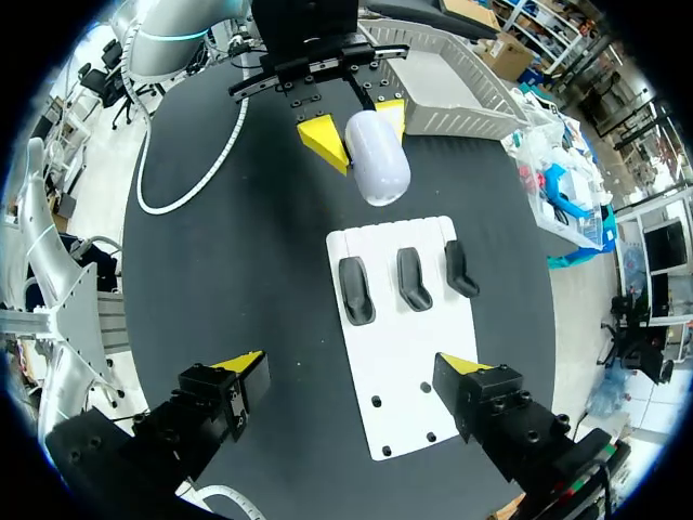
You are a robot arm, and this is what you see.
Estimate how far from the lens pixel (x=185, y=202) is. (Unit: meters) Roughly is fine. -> Pixel (x=185, y=202) sits about 0.25 m away.
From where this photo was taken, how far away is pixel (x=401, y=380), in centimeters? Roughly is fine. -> It's about 24 cm away.
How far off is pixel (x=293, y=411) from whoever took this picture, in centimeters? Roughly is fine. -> Its depth is about 23 cm.
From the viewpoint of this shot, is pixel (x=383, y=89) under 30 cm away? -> Yes
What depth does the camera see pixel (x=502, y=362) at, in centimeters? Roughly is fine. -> Maybe 26 cm.
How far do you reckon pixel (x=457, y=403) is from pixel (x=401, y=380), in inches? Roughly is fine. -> My estimate is 7 in.
